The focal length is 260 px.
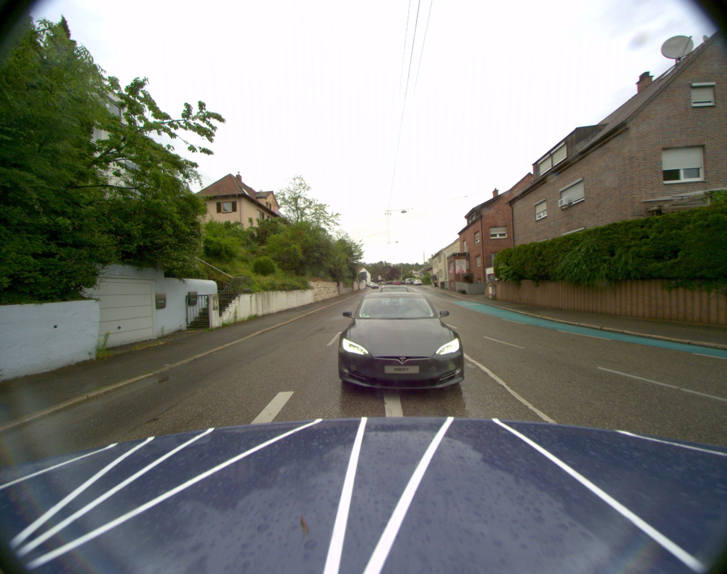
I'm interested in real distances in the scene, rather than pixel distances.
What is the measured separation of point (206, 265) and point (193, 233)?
16.7ft

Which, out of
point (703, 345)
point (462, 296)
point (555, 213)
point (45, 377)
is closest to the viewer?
point (45, 377)

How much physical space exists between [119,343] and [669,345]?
16.1 metres

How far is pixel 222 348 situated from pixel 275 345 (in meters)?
1.64

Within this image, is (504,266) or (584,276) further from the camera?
(504,266)

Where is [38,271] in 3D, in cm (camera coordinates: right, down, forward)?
(-663, -37, 519)

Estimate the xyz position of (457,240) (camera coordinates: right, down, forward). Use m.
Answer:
(15.75, -8.37, 43.53)

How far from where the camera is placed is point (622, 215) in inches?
487

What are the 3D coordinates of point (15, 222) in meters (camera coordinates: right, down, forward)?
(-6.52, -1.25, 4.76)

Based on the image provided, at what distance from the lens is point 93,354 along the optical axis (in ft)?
20.5

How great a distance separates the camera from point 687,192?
11.7 meters

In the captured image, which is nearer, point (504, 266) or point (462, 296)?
point (504, 266)

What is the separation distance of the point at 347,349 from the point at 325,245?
1070 inches

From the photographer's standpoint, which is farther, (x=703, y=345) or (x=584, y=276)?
(x=584, y=276)

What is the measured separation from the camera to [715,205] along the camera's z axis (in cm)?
958

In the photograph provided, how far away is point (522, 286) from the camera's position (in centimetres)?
1675

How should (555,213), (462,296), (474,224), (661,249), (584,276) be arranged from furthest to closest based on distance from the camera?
1. (474,224)
2. (462,296)
3. (555,213)
4. (584,276)
5. (661,249)

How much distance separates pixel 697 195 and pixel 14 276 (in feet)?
66.5

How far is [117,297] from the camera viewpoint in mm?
7991

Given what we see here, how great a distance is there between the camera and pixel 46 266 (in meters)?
5.28

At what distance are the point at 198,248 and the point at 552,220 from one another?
68.4ft

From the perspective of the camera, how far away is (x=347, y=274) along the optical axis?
138 feet

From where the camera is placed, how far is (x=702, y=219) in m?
8.43
